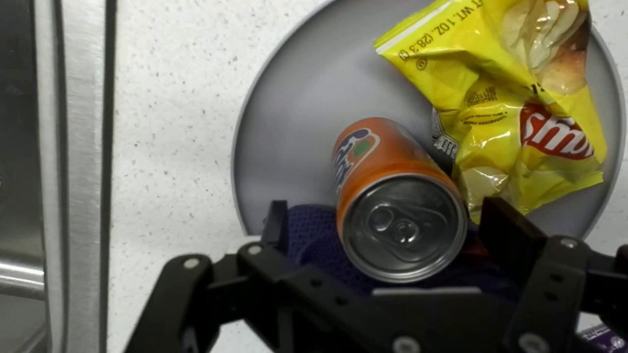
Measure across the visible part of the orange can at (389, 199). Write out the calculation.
Actual span: about 5.2 cm
Endpoints: (337, 202), (461, 197)
Span in the image = sqrt((461 - 337)^2 + (202 - 197)^2) = 124 px
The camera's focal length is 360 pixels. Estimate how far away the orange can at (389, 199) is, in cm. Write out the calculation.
Distance from the camera = focal length * actual span / span in the image = 360 * 5.2 / 124 = 15.1 cm
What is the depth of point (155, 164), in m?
0.255
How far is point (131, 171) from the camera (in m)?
0.257
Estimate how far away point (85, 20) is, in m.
0.219
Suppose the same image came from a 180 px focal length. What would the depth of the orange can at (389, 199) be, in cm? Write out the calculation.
Distance from the camera = focal length * actual span / span in the image = 180 * 5.2 / 124 = 7.5 cm
